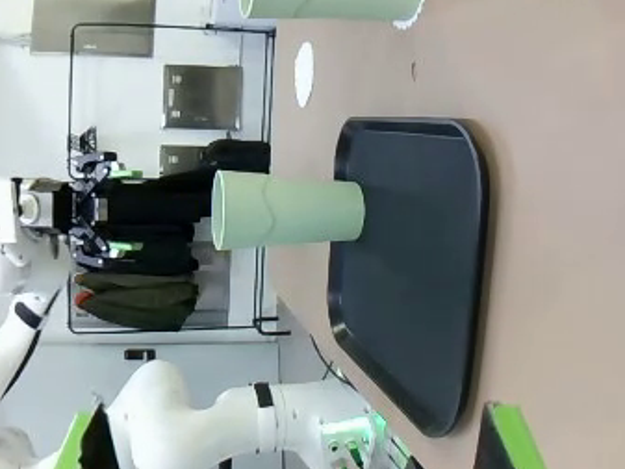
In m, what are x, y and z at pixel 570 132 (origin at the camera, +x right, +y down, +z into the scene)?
(0.160, -0.063, 0.394)

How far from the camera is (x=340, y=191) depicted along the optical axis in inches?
28.63

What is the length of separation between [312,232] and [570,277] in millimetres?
365

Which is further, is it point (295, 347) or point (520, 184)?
point (295, 347)

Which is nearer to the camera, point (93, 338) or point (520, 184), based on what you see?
point (520, 184)

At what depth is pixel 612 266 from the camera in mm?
356

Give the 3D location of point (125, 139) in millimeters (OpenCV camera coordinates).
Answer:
(-1204, -612, 4194)

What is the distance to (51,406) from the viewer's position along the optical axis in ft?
14.225

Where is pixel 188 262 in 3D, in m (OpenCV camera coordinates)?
(-0.788, 0.177, 4.222)

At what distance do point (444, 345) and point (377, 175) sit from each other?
219 millimetres

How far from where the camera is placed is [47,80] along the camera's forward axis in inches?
156.27

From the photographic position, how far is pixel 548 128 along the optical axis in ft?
1.364

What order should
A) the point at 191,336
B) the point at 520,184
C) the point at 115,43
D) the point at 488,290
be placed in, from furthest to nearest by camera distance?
1. the point at 191,336
2. the point at 115,43
3. the point at 488,290
4. the point at 520,184

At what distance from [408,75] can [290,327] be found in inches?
156.14

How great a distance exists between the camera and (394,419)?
0.658 meters

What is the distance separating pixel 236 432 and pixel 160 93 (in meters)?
3.530

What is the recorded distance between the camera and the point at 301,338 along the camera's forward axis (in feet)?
14.020

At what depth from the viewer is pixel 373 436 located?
103.8 centimetres

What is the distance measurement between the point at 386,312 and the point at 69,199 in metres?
0.444

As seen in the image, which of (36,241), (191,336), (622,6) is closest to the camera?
(622,6)

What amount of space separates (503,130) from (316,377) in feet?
11.620

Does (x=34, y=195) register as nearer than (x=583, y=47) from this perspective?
No

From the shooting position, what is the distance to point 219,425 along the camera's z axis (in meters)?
0.999
